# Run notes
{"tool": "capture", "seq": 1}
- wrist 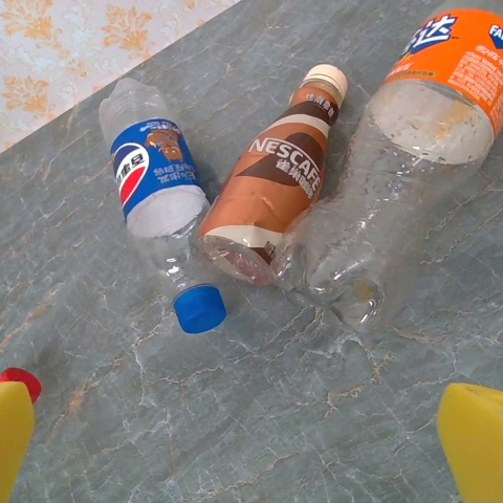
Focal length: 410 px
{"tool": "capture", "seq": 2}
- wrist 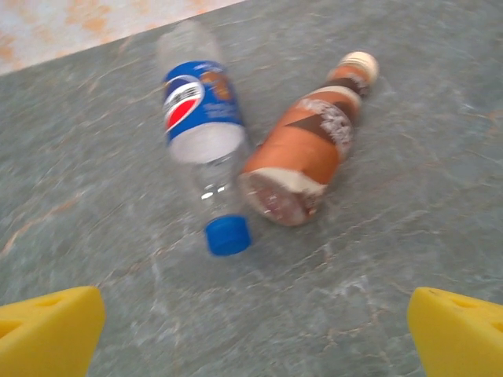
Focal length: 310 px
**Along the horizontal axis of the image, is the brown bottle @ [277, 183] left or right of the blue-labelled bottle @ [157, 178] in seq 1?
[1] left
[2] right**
2

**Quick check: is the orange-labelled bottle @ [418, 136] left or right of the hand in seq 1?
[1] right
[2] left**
1

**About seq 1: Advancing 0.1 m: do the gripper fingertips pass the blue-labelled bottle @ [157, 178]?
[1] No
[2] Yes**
1

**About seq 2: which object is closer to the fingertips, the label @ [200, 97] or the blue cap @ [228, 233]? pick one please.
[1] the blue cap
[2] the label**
1

